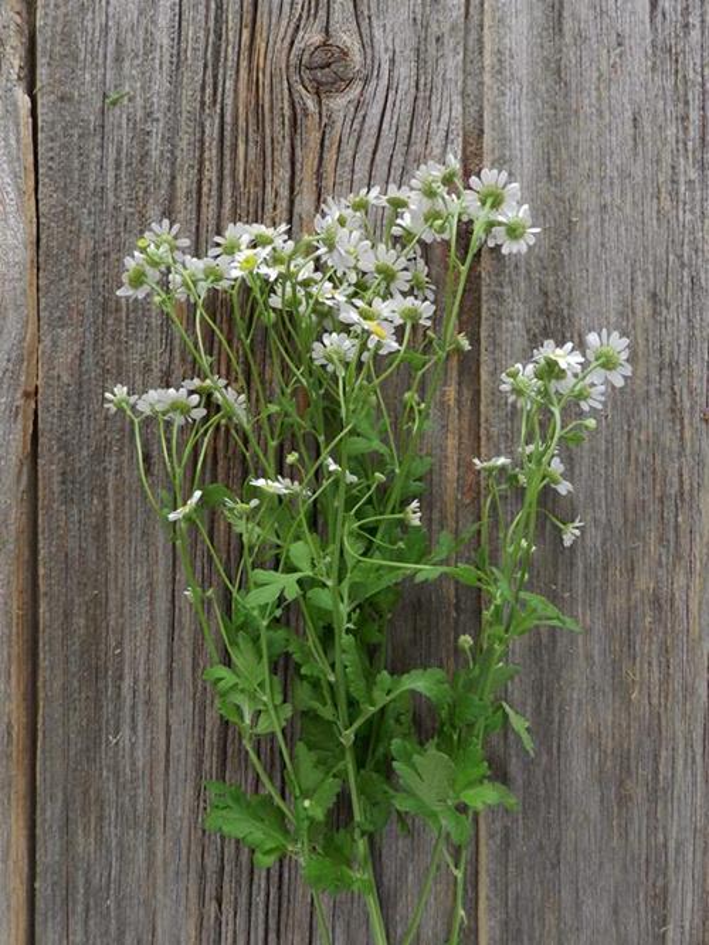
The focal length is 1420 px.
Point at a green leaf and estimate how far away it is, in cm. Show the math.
Position in the image: (248, 821)
Opposite edges: (207, 788), (285, 852)
Span in the image = sqrt((285 - 207)**2 + (852 - 788)**2) = 101 px
Physical span ~ 3.7 cm
Distance = focal length * physical span / span in the image = 1420 * 3.7 / 101 = 52.0 cm
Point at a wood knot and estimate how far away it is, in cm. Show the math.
Position in the image: (328, 68)
Opposite edges: (302, 55), (353, 81)
Span in the image = sqrt((353 - 302)**2 + (81 - 55)**2) = 57 px
Physical span ~ 2.3 cm
Distance = focal length * physical span / span in the image = 1420 * 2.3 / 57 = 57.3 cm
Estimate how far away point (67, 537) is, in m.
0.568
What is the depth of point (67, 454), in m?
0.568
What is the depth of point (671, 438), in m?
0.563
